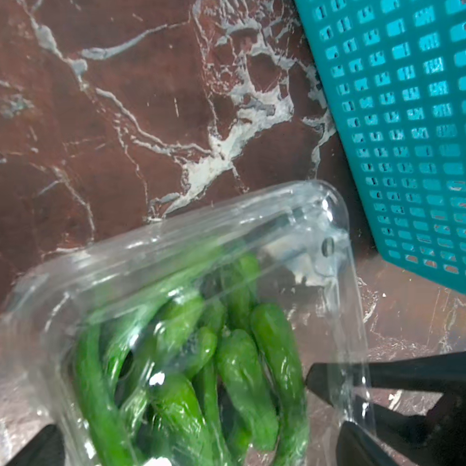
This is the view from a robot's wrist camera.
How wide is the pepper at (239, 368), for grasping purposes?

Close to 1.9 cm.

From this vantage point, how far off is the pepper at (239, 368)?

Around 14.4 cm.

